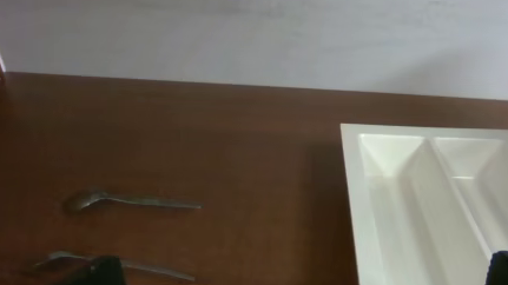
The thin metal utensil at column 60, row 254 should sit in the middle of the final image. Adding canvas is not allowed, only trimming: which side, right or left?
Right.
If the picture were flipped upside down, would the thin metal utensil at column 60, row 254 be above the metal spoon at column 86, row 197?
Yes.
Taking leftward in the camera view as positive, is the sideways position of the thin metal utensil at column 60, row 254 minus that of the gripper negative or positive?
Positive.
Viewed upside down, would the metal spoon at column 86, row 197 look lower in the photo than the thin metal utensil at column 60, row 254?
Yes.
